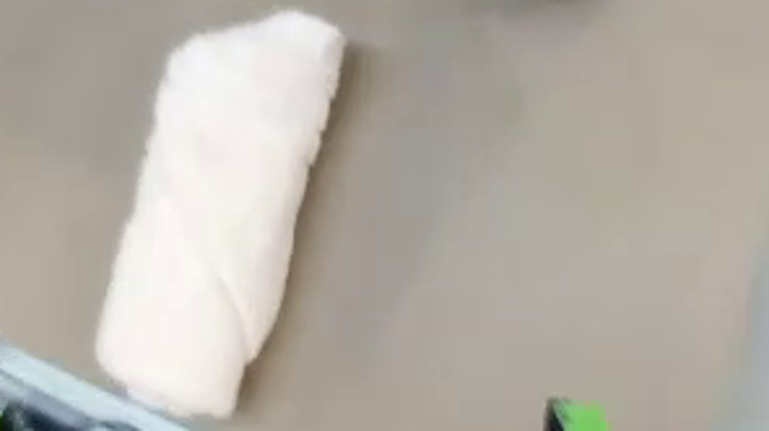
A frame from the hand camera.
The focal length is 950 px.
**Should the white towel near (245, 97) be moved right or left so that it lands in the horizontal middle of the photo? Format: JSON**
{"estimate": "right"}

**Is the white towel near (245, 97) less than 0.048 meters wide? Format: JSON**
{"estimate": false}

